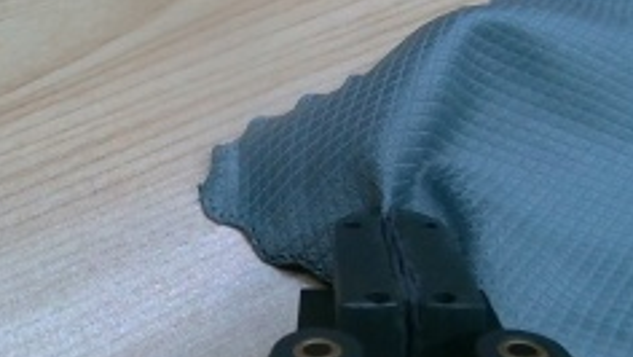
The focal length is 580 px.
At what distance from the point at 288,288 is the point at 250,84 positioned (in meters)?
0.06

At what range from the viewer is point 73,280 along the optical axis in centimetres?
11.0

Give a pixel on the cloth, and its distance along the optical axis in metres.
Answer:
(620, 159), 0.127 metres

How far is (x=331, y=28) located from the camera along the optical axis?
0.506 feet

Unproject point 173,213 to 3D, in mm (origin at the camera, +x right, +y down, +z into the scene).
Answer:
(-29, 7, 120)

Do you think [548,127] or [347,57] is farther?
[347,57]

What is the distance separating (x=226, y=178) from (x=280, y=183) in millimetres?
13

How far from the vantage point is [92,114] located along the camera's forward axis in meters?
0.13

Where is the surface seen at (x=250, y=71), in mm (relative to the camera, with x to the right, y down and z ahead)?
(-16, -25, 143)

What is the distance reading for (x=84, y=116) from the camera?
13.0 centimetres

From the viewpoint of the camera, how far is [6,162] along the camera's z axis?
12.1 centimetres

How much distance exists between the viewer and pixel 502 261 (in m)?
0.10

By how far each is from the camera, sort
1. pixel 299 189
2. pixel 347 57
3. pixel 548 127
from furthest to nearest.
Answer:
pixel 347 57
pixel 548 127
pixel 299 189

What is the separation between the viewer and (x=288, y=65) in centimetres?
14.5

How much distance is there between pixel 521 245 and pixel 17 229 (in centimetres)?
9.7

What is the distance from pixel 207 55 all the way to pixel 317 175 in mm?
57

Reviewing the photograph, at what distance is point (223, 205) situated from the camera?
0.11 m

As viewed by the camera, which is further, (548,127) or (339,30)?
(339,30)
